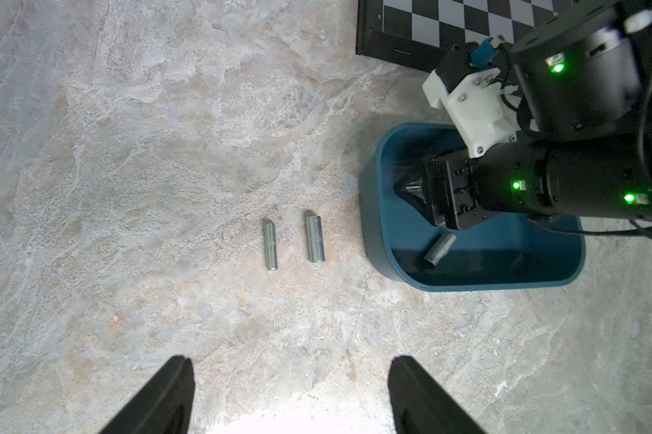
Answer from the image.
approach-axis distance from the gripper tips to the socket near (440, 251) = 21 cm.
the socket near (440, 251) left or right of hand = Right.
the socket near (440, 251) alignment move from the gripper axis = Right by 17 cm, down by 9 cm.
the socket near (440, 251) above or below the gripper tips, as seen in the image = Above.
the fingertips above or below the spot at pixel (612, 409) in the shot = Above.
